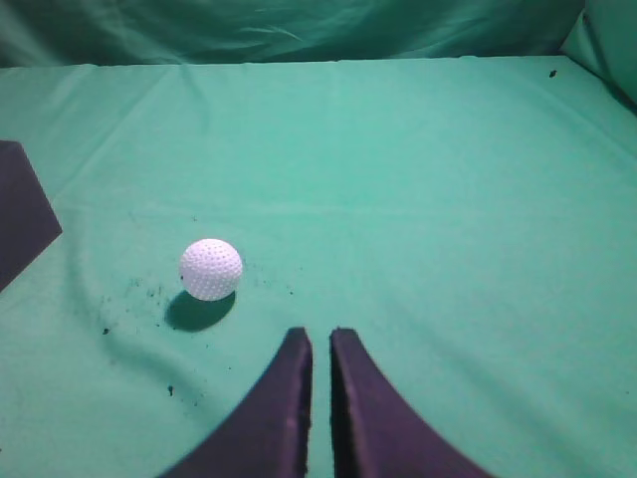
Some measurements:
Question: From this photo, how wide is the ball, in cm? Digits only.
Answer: 3.7

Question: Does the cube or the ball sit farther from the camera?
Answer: cube

